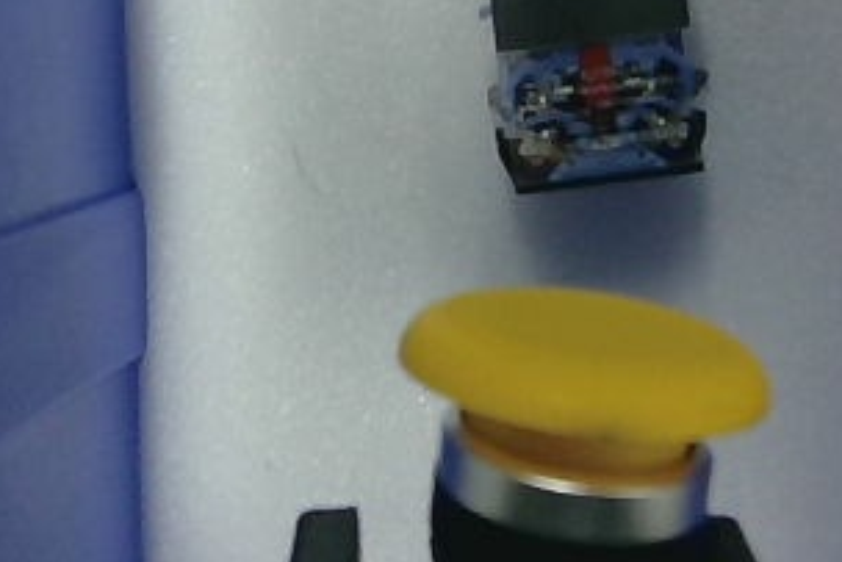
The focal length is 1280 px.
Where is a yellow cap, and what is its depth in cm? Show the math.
Location: (569, 377)
Opposite edges: (422, 380), (768, 380)
Size in pixels = 768 - 422 = 346 px
Physical size ≈ 3.9 cm
Depth = focal length · physical size / size in pixels = 1280 · 3.9 / 346 = 14.4 cm
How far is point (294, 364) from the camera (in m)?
0.253
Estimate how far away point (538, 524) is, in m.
0.133
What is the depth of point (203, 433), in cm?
25.4
